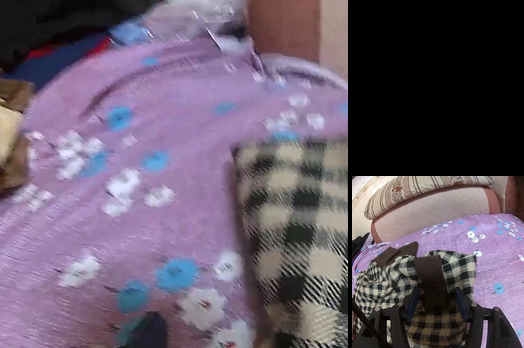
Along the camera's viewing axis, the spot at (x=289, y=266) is 130 millimetres out.
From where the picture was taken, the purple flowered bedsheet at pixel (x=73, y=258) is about 205 millimetres away.
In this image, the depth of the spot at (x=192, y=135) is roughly 286 millimetres.
